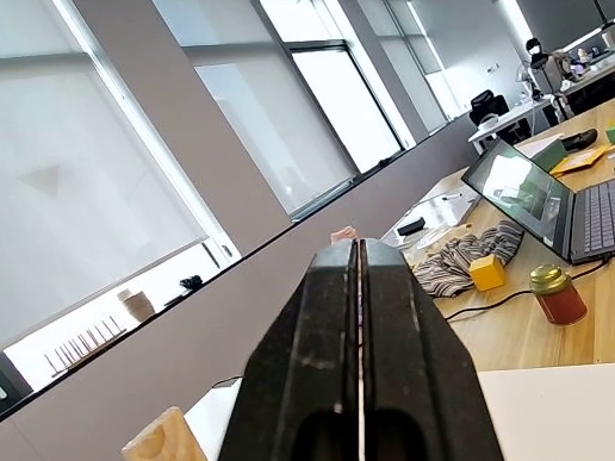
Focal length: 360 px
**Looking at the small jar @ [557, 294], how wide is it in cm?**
5 centimeters

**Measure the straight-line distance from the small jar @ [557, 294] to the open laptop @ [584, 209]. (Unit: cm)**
36 centimeters

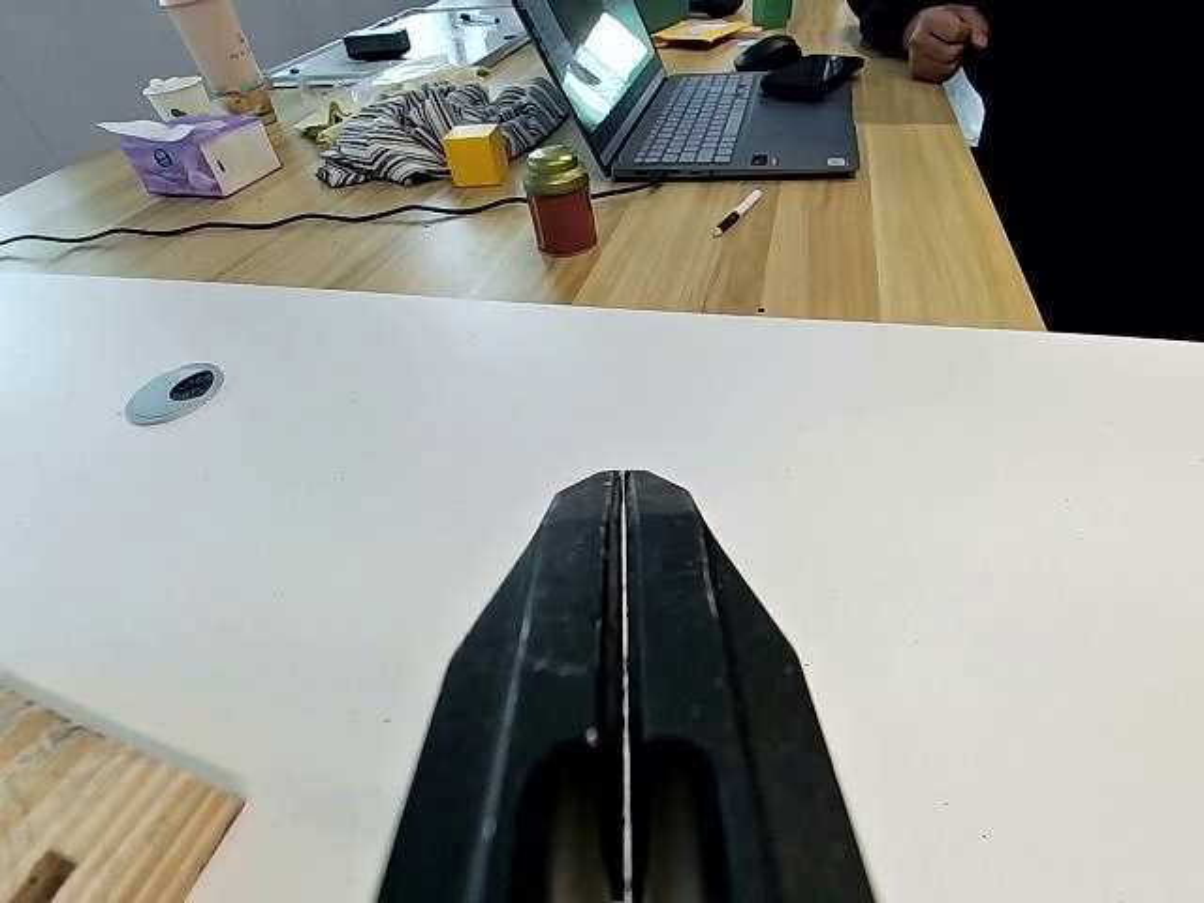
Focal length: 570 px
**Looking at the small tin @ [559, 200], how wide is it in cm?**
5 centimeters

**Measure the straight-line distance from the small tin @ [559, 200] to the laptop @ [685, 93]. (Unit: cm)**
41 centimeters

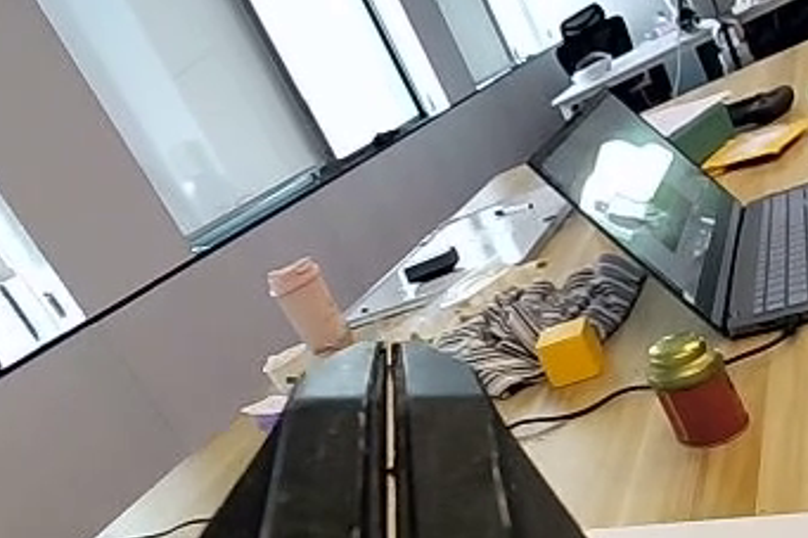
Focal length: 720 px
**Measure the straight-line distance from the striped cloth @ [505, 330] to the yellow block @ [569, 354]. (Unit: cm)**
15 centimeters

